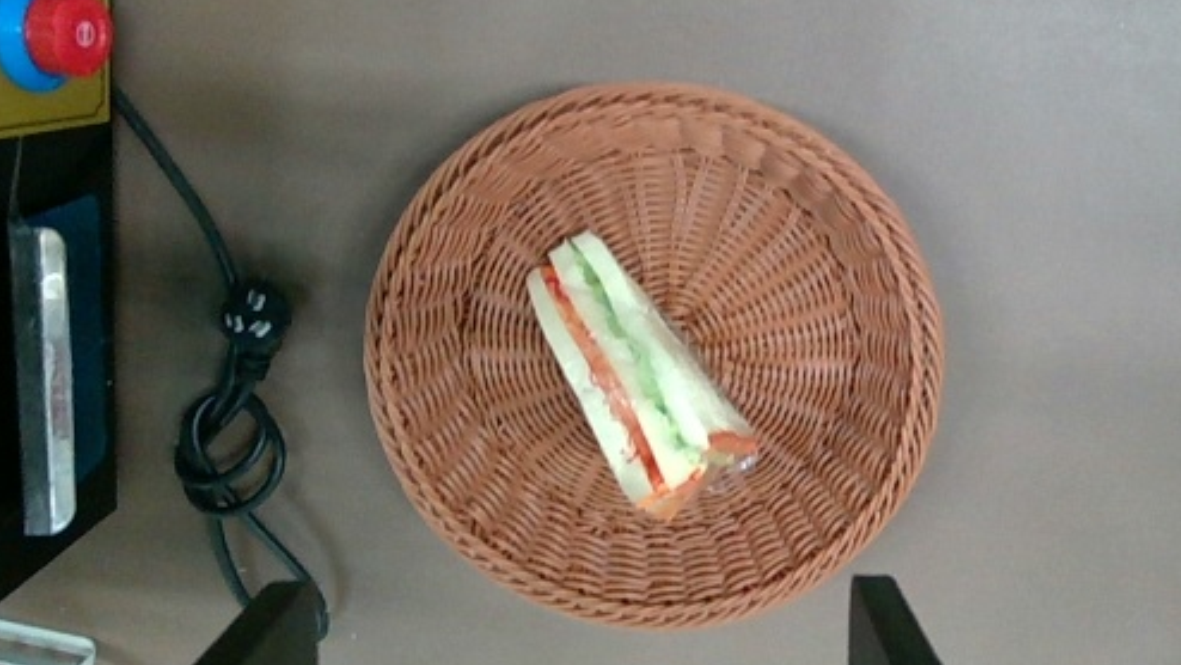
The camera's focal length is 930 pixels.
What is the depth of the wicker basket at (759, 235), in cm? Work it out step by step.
Actual size ≈ 29.2 cm
Opposite edges: (366, 355), (940, 355)
Apparent size = 940 − 366 = 574 px
Depth = focal length × actual size / apparent size = 930 × 29.2 / 574 = 47.3 cm
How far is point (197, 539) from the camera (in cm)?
55.6
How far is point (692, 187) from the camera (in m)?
0.494
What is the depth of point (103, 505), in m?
0.532
